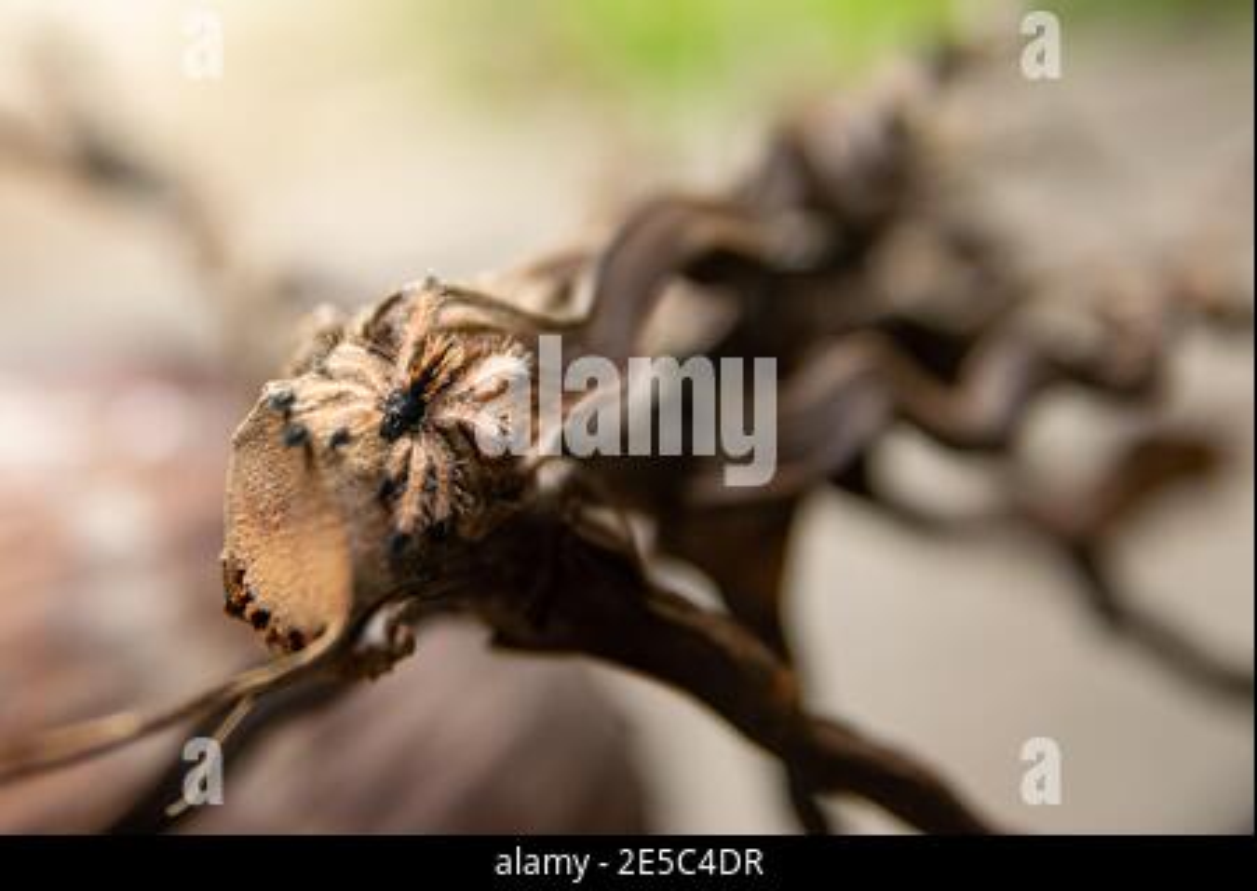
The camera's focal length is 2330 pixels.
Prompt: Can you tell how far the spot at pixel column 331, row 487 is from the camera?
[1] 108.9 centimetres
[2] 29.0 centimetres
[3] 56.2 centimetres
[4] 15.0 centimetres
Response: 4

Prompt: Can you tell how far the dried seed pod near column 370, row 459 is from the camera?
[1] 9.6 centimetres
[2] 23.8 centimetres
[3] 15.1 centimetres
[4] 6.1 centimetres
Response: 3

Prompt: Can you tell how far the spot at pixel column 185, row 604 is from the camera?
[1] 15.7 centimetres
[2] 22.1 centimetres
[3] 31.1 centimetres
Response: 2

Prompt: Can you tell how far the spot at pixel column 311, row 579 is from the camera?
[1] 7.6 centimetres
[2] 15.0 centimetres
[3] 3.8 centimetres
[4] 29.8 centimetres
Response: 2

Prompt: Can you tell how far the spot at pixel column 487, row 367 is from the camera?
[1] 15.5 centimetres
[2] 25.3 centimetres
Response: 1

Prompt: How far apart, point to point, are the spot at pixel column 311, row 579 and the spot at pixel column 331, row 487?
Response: 0.6 centimetres

